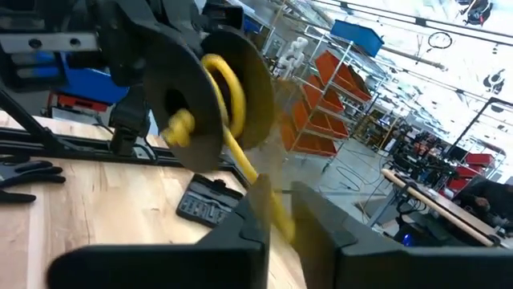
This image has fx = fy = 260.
- Determine the lateral and vertical displacement of the end effector required to align it with the small black round spool at (225, 43) in the gripper's frame. Answer in mm. A rough figure will do. Format: JSON Use signs: + is right and down.
- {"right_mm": -27, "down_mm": -58}
- How far forward, along the gripper's axis, is the small black round spool at (225, 43) from the tips of the jaws, in mm? A rough figure will do. Format: JSON
- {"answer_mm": 44}
